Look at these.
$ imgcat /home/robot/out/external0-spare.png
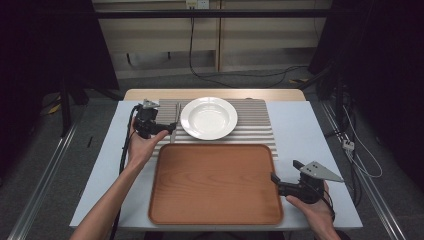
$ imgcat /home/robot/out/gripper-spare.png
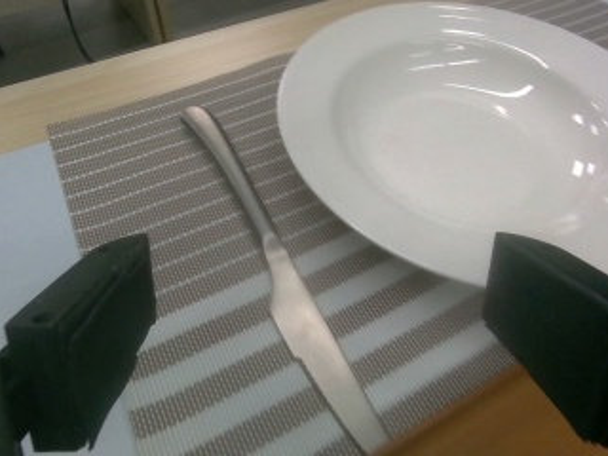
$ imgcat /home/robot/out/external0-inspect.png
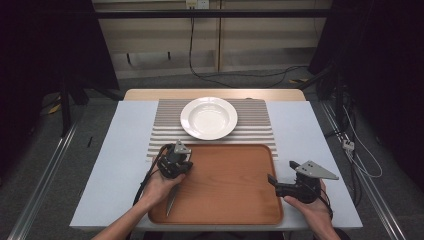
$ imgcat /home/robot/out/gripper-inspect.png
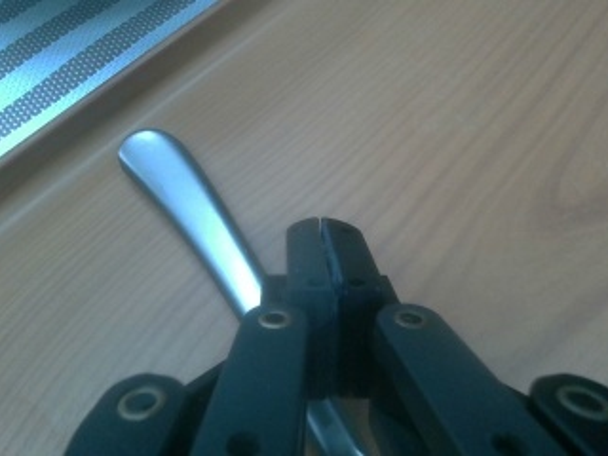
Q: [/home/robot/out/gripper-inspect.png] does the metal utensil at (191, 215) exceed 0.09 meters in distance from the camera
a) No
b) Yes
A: b
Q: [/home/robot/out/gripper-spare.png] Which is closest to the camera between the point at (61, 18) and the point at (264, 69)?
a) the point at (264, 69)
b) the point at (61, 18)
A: a
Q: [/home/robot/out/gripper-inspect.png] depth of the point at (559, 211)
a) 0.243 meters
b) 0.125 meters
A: b
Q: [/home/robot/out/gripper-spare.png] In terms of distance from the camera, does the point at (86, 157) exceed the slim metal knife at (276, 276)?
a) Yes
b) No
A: a
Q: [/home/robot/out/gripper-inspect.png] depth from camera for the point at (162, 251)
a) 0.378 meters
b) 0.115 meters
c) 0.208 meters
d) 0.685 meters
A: b
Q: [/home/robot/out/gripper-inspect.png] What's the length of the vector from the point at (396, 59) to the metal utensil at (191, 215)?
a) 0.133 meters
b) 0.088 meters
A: b
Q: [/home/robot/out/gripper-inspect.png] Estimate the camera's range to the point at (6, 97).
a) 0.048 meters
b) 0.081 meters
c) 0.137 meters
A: c
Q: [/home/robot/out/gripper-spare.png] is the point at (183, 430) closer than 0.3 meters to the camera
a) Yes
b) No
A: a
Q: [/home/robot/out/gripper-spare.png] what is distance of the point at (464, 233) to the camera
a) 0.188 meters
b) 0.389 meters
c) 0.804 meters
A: a
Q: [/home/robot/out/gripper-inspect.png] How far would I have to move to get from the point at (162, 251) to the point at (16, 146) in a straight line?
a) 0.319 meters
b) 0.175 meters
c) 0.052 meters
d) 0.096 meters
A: c
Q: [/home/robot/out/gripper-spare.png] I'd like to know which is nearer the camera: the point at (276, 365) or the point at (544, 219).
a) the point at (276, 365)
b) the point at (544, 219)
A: a
